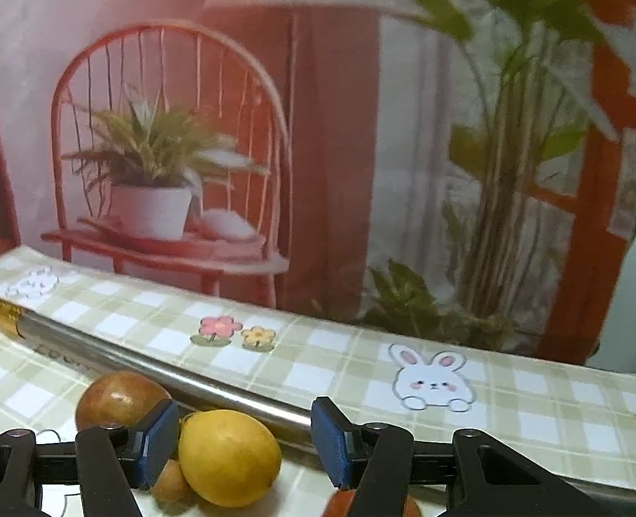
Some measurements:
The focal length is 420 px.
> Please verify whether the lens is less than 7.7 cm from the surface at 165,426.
No.
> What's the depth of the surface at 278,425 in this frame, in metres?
Around 0.293 m.
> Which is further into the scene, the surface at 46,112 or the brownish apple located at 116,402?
Looks like the surface at 46,112.
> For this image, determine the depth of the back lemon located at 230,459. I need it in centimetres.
It's about 23.2 cm away.
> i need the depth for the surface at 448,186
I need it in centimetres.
Somewhere near 62.0 cm.
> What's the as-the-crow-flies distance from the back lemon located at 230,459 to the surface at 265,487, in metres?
Close to 0.031 m.
